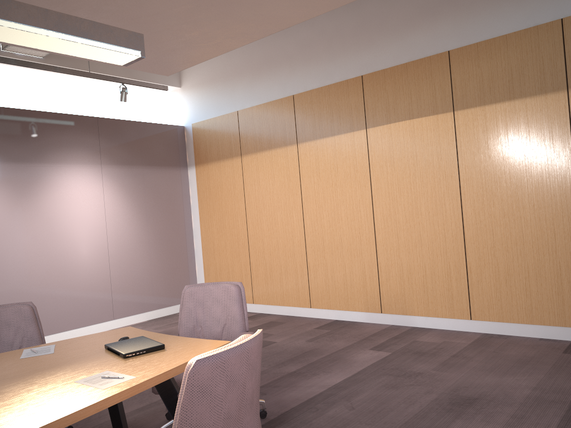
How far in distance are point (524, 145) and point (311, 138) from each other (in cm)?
264

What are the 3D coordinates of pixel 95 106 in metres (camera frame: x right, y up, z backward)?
(-2.85, 1.61, -7.41)

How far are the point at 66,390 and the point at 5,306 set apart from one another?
1.73 metres

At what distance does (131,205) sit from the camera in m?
7.40

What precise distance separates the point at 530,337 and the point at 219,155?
4.96m

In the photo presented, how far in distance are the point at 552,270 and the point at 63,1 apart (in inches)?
190

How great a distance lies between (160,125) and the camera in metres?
7.89

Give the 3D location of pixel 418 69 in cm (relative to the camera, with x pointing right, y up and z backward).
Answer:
(149, 163, -555)

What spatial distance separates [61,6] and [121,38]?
1.29 metres

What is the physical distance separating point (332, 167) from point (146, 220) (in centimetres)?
308

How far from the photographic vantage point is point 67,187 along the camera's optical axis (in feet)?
21.9

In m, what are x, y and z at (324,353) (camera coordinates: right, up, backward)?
(0.39, -1.40, -4.97)

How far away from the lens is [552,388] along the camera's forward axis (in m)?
3.60

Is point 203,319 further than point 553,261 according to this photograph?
No

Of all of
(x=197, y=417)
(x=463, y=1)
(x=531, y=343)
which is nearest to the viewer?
(x=197, y=417)

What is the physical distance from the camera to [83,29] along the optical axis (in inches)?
102

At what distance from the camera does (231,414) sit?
1845 mm

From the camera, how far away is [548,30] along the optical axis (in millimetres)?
4698

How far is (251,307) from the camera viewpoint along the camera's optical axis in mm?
7456

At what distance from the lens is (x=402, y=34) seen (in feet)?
18.6

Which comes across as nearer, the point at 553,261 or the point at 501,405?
the point at 501,405

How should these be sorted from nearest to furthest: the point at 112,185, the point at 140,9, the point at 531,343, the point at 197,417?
the point at 197,417 < the point at 140,9 < the point at 531,343 < the point at 112,185

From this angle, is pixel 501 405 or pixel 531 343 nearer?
pixel 501 405
